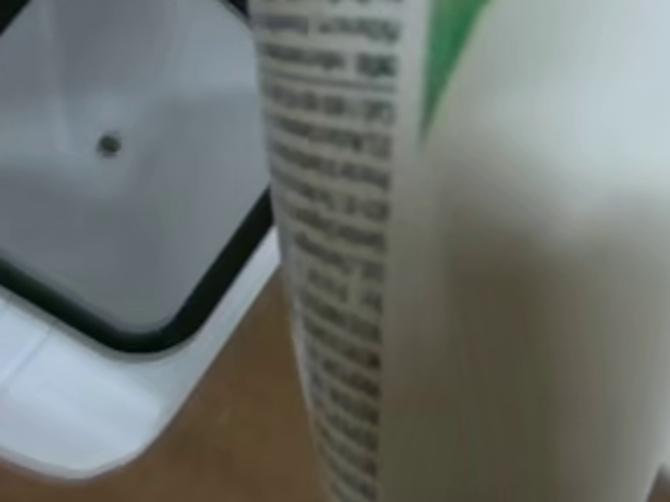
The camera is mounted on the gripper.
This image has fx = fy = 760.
Estimate the camera's range to the spot at pixel (141, 442). Answer in a sentence.
From where the picture was taken, the spot at pixel (141, 442) is about 18.5 cm away.
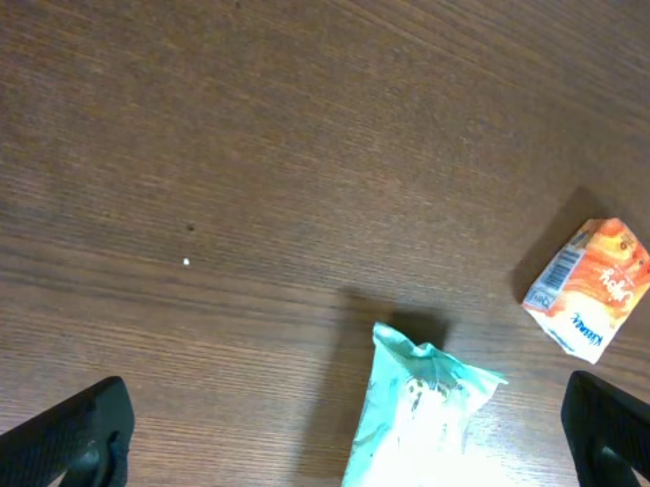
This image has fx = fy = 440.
Estimate the camera's range to the spot at pixel (600, 126). Answer in a sentence.
From where the picture was taken, the spot at pixel (600, 126) is about 26.5 cm away.
